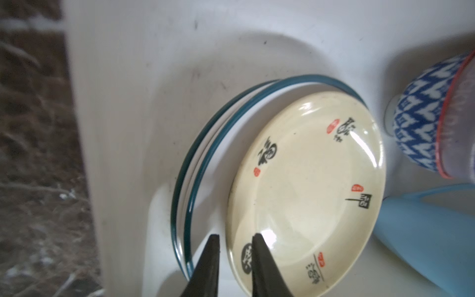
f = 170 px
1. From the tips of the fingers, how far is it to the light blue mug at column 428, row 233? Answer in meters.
Estimated at 0.232 m.
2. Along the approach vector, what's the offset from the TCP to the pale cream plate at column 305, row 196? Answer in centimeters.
Approx. 4.5 cm.
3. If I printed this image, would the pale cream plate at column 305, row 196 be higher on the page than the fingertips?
Yes.
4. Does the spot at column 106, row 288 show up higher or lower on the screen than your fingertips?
In the photo, the spot at column 106, row 288 appears lower than the fingertips.
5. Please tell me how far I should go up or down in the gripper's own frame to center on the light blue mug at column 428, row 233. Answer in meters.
The gripper should go 0.072 m down.
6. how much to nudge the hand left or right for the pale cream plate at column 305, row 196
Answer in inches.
2.4 in to the right, roughly.
